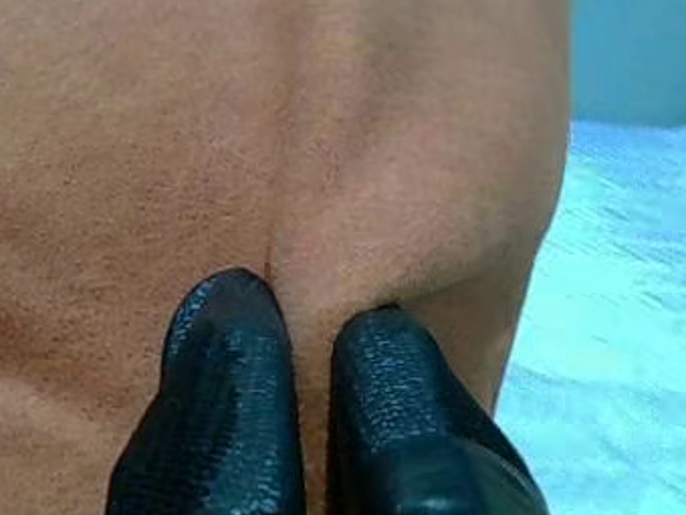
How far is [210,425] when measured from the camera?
6.7cm

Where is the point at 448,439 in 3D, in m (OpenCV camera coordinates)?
(0.008, 0.015, 0.068)

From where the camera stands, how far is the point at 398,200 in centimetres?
10.5

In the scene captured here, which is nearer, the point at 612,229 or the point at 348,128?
the point at 348,128

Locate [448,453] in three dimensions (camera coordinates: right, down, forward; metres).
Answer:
(0.008, 0.016, 0.067)

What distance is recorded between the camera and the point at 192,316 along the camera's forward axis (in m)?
0.082

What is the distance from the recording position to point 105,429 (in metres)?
0.094

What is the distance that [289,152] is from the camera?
110 mm

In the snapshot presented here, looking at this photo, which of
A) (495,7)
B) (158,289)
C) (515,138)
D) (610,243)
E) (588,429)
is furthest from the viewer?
(610,243)

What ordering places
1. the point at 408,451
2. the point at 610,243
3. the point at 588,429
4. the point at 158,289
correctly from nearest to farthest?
the point at 408,451, the point at 158,289, the point at 588,429, the point at 610,243

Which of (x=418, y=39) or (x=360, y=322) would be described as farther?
(x=418, y=39)

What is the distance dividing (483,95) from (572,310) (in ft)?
1.807

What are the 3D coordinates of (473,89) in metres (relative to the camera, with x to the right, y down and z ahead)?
(0.020, -0.026, 0.132)

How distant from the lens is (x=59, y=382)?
96mm

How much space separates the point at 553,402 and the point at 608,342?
93mm

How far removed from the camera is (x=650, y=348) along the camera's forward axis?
0.622m

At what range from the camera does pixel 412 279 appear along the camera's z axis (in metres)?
0.098

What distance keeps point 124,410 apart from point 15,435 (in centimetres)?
1.3

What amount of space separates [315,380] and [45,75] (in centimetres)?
6.4

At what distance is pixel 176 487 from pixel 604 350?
590mm

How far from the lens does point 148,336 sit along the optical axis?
0.099 m

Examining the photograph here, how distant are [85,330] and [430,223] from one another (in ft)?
0.148
